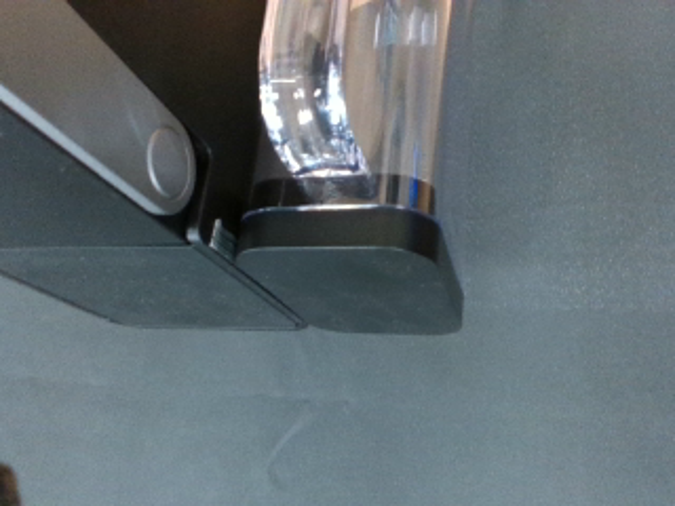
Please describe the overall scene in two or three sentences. A dark appliance-like object with a grey lever-like part stands at the left, beside a clear container with a dark end piece. Both are set against a plain blue-grey surface. A small part of another dark object is visible at the lower left edge.
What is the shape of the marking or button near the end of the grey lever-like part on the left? Round or oval.
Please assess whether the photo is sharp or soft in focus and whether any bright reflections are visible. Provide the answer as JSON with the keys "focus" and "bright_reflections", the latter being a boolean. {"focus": "soft", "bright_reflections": true}
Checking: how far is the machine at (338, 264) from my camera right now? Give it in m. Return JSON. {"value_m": 0.237}
